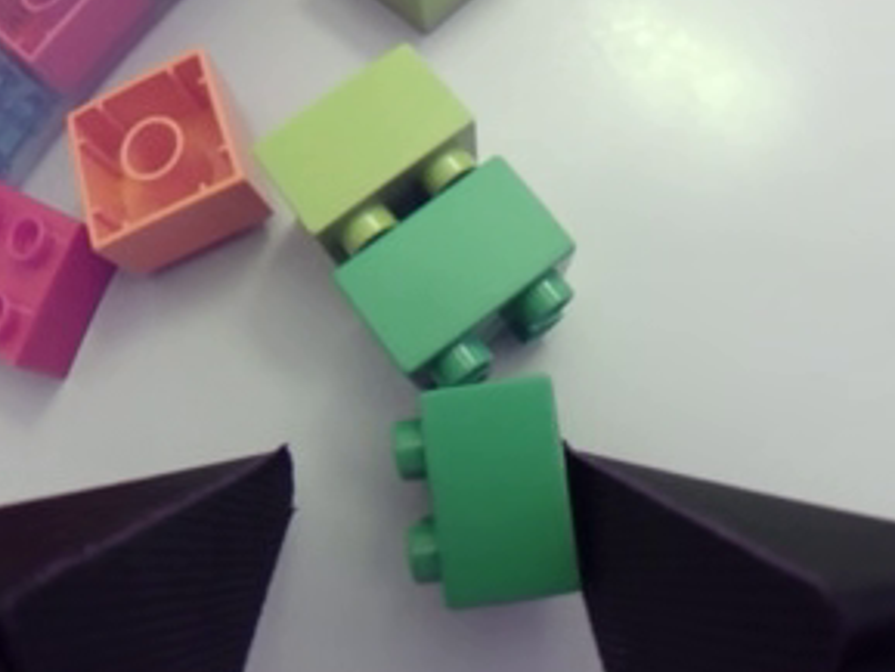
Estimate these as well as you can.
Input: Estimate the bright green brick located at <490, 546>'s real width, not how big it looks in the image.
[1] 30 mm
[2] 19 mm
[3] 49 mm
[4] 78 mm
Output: [2] 19 mm
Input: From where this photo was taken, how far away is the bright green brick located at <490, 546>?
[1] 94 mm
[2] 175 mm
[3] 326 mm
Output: [1] 94 mm
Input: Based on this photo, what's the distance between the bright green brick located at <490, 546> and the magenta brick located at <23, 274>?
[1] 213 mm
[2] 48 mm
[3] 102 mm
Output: [3] 102 mm
